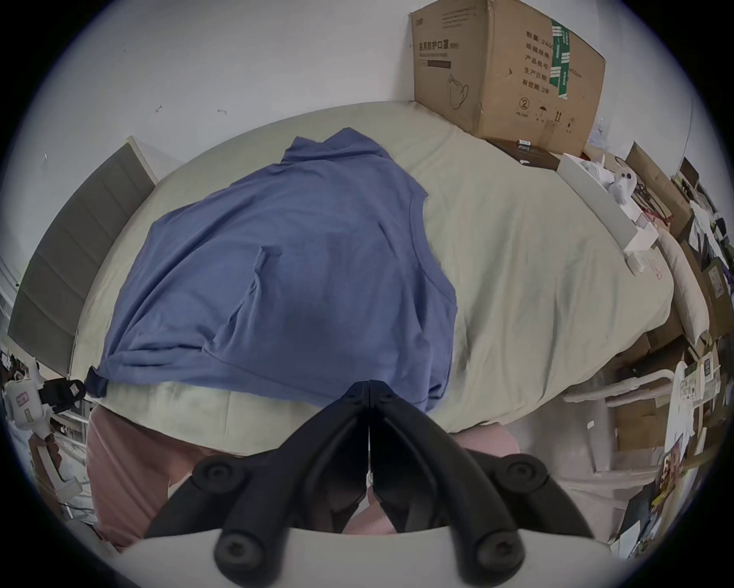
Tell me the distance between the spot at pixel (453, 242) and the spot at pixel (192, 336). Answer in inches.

13.2 inches

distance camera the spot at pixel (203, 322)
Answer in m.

0.211 metres

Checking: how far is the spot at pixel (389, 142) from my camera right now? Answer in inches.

16.6 inches

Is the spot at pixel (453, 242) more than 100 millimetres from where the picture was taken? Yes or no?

yes

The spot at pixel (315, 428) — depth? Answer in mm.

67 millimetres

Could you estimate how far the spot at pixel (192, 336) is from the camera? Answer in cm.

19.9 centimetres

